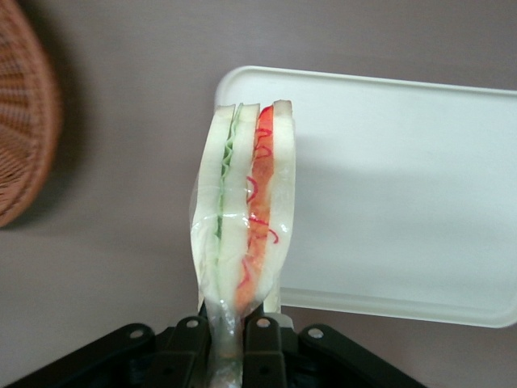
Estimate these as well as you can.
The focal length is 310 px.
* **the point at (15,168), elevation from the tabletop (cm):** 1.8
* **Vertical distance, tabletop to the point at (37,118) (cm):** 5.8
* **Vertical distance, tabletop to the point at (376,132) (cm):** 0.0
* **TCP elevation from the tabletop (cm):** 19.7
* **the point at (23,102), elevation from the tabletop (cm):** 1.5
